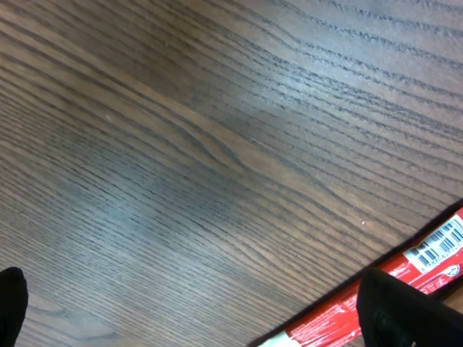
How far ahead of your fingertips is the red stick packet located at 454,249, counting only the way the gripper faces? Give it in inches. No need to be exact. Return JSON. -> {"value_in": 2}
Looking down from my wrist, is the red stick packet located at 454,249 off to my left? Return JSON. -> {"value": false}
